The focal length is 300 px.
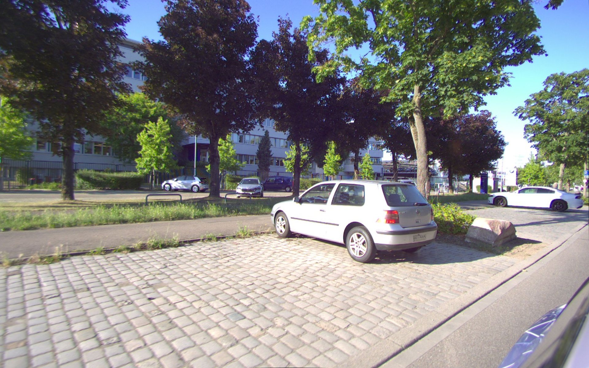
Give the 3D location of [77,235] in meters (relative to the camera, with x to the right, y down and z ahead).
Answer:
(-4.36, 1.09, 6.23)

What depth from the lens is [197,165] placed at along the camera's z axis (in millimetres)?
41499

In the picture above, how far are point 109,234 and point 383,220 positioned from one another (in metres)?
5.56

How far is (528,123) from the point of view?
31.5 meters

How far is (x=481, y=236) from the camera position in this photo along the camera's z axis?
7339mm

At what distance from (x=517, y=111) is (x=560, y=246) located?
1093 inches

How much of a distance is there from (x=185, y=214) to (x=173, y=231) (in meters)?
2.31

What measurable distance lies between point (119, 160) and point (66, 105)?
2683cm

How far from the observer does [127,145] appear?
38.0 m

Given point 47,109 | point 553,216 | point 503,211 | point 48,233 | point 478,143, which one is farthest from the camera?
point 478,143

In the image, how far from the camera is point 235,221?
8.78m

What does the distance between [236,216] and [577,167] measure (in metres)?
51.4

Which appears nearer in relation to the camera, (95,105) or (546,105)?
(95,105)

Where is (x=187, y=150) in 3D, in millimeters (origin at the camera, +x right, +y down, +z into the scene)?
(-16320, -4523, 48282)

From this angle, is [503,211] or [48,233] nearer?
[48,233]

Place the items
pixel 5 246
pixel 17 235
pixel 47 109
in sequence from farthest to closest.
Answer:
pixel 47 109 > pixel 17 235 > pixel 5 246

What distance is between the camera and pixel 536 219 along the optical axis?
12.9 m

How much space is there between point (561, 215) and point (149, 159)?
30575mm

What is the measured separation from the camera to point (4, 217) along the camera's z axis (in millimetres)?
7357

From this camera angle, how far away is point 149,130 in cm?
2898

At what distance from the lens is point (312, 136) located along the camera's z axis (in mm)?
19864

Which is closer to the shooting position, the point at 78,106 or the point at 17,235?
the point at 17,235

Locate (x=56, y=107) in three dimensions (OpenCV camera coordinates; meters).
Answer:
(-9.33, -2.80, 12.14)
